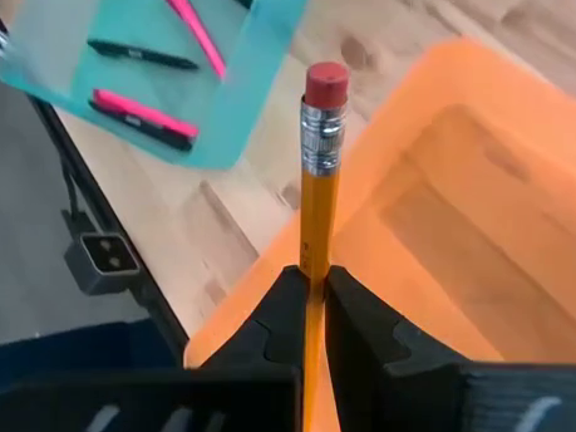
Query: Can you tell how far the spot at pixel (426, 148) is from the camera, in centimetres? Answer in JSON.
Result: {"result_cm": 27.9}
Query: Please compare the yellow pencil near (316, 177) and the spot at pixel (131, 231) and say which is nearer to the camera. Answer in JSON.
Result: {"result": "yellow pencil near (316, 177)"}
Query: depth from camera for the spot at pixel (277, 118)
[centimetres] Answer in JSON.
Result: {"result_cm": 32.7}
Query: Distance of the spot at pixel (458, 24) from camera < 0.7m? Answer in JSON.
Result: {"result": true}
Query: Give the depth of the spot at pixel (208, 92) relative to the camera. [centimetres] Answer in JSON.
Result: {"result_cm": 35.5}
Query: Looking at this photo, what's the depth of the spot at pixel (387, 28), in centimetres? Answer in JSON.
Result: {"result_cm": 29.8}
